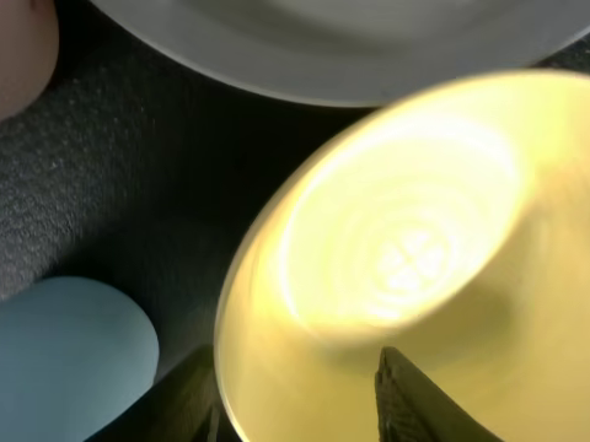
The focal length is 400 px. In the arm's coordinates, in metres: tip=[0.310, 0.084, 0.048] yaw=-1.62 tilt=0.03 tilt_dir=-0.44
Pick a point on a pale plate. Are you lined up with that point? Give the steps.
Pale plate: at (334, 36)
Where the gripper would land: (293, 259)
Offset right in the picture ≈ 0.011 m
Offset up in the picture ≈ 0.074 m
Picture right, in the arm's axes = (cos(yaw), sin(yaw)) = (cos(-1.62), sin(-1.62)) = (-0.049, -0.999)
Picture up, in the arm's axes = (-sin(yaw), cos(yaw)) = (0.999, -0.049)
Move = offset right × picture right + offset up × picture up = 0.011 × (-0.049, -0.999) + 0.074 × (0.999, -0.049) = (0.073, -0.015) m
Goal = tip + move = (0.310, 0.084) + (0.073, -0.015) = (0.383, 0.069) m
Distance to move = √(0.073² + (-0.015)²) = 0.075 m
Lined up (within 0.02 m)? 0.075 ≥ 0.02, so no
